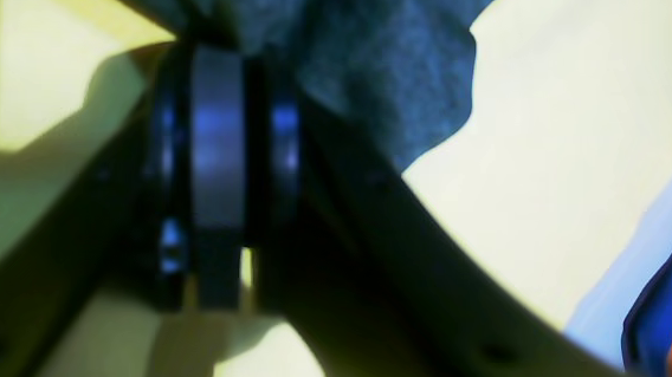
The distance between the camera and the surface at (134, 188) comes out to 8cm.
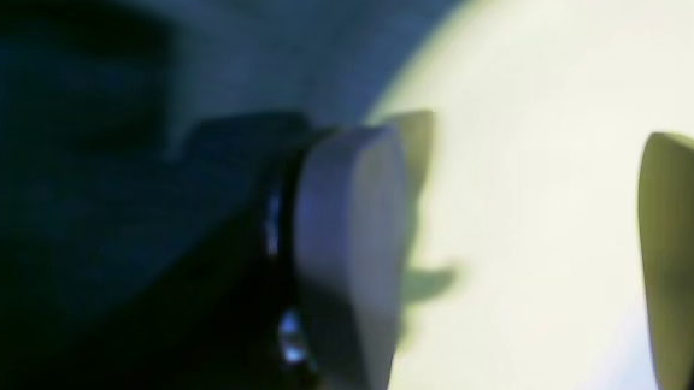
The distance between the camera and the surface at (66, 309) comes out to 17cm.
